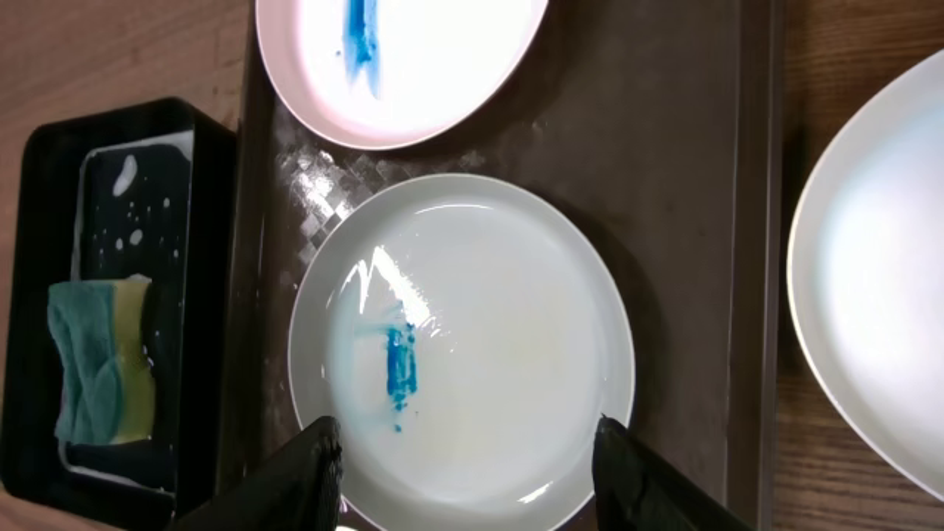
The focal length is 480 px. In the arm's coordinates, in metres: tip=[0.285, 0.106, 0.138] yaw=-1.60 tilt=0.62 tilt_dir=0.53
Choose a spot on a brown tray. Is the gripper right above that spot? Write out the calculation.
Brown tray: pixel (627, 126)
Where the gripper would land: (576, 363)
Error right in the image ≈ 0.026 m
Error up in the image ≈ 0.115 m
Image right, in the arm's axes = (cos(yaw), sin(yaw)) = (cos(-1.60), sin(-1.60)) = (-0.029, -1.000)
Image up, in the arm's axes = (-sin(yaw), cos(yaw)) = (1.000, -0.029)
Move = error right × image right + error up × image up = 0.026 × (-0.029, -1.000) + 0.115 × (1.000, -0.029) = (0.114, -0.029) m
New position = tip + move = (0.285, 0.106) + (0.114, -0.029) = (0.399, 0.077) m
Distance to move = √(0.114² + (-0.029)²) = 0.118 m
Lined up (within 0.02 m)? 0.118 ≥ 0.02, so no
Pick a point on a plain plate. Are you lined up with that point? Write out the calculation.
Plain plate: pixel (460, 341)
Where the gripper would land: (576, 363)
Error right in the image ≈ -0.060 m
Error up in the image ≈ 0.009 m
Image right, in the arm's axes = (cos(yaw), sin(yaw)) = (cos(-1.60), sin(-1.60)) = (-0.029, -1.000)
Image up, in the arm's axes = (-sin(yaw), cos(yaw)) = (1.000, -0.029)
Move = error right × image right + error up × image up = -0.060 × (-0.029, -1.000) + 0.009 × (1.000, -0.029) = (0.011, 0.060) m
New position = tip + move = (0.285, 0.106) + (0.011, 0.060) = (0.296, 0.166) m
Distance to move = √(0.011² + 0.060²) = 0.061 m
Lined up (within 0.02 m)? 0.061 ≥ 0.02, so no
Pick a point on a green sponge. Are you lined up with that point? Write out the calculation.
Green sponge: pixel (93, 310)
Where the gripper would land: (576, 363)
Error right in the image ≈ -0.330 m
Error up in the image ≈ 0.023 m
Image right, in the arm's axes = (cos(yaw), sin(yaw)) = (cos(-1.60), sin(-1.60)) = (-0.029, -1.000)
Image up, in the arm's axes = (-sin(yaw), cos(yaw)) = (1.000, -0.029)
Move = error right × image right + error up × image up = -0.330 × (-0.029, -1.000) + 0.023 × (1.000, -0.029) = (0.033, 0.329) m
New position = tip + move = (0.285, 0.106) + (0.033, 0.329) = (0.318, 0.435) m
Distance to move = √(0.033² + 0.329²) = 0.331 m
Lined up (within 0.02 m)? 0.331 ≥ 0.02, so no
